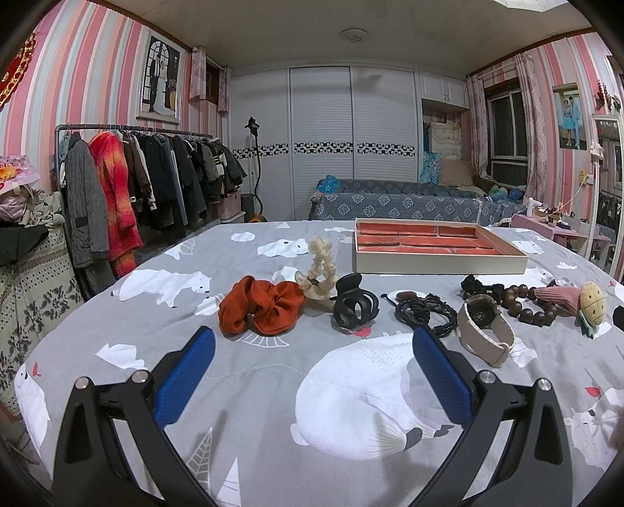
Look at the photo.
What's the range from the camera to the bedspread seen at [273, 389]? It's about 16.7 centimeters away.
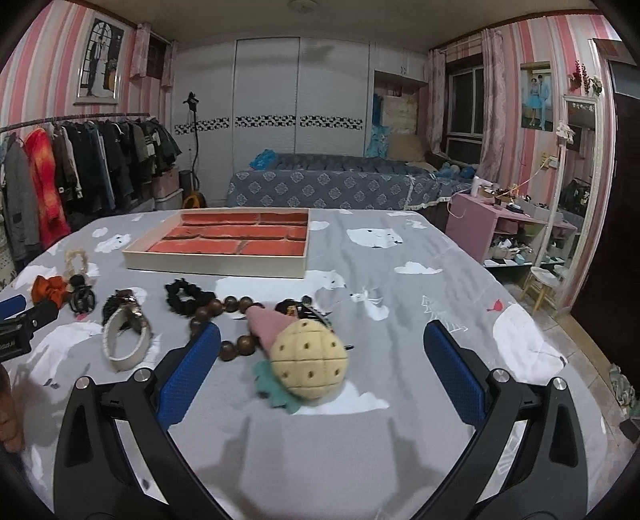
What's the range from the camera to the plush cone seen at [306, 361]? It's about 16.7 centimeters away.
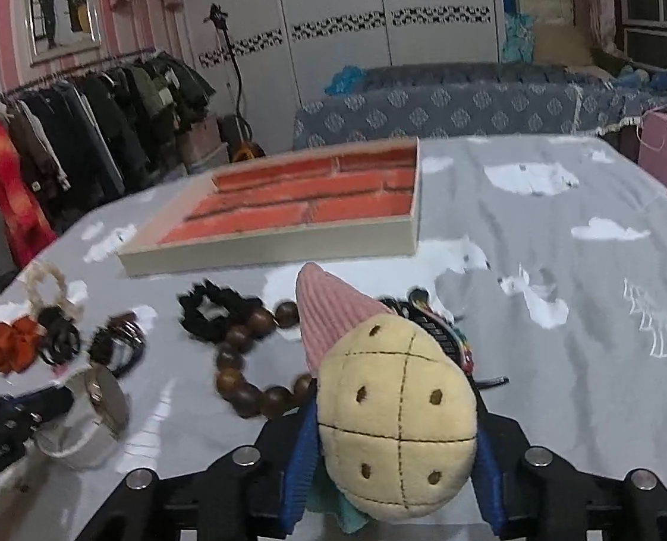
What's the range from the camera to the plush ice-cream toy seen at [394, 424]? It's about 8.6 centimeters away.
